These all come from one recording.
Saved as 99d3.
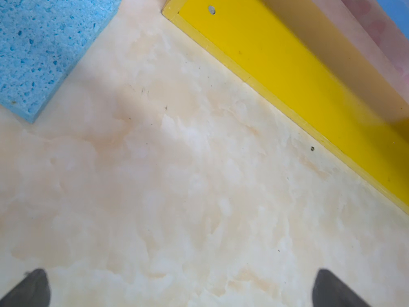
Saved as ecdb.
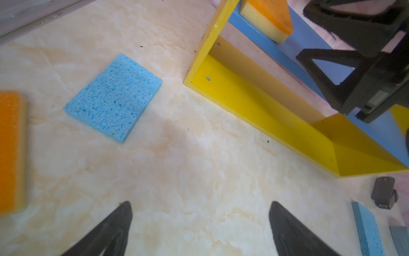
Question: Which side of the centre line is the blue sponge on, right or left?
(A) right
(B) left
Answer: B

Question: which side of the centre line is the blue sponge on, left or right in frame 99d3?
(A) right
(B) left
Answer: B

